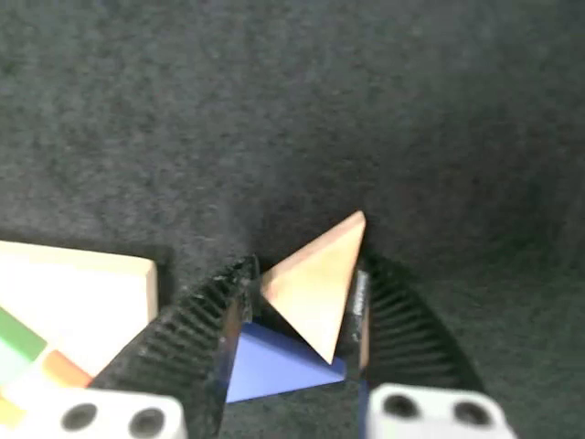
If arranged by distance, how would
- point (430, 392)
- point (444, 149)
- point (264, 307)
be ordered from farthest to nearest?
1. point (264, 307)
2. point (444, 149)
3. point (430, 392)

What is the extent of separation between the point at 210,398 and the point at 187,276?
1.68 inches

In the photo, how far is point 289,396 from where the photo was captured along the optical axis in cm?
14.4

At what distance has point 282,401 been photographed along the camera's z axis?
145 mm

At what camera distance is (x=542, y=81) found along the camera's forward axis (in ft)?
0.30

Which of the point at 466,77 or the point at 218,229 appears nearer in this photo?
the point at 466,77

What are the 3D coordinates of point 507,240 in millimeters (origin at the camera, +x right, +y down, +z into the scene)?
(59, 7, 111)

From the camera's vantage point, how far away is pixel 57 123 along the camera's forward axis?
0.10 metres

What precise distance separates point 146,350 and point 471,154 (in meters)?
0.09

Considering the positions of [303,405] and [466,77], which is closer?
[466,77]

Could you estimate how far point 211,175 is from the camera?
0.11 meters

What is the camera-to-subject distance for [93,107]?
10.0 cm

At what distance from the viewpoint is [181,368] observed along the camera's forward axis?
8.7cm

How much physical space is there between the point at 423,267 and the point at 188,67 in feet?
0.26

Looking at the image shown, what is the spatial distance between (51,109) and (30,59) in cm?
1.2

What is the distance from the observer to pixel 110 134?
0.10 meters

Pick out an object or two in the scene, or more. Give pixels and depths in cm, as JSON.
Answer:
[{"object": "tan triangle", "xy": [315, 288], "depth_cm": 11.4}, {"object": "blue triangle", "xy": [275, 365], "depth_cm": 12.7}]

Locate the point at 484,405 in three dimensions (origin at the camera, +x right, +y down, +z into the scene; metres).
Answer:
(0.036, 0.035, 0.076)
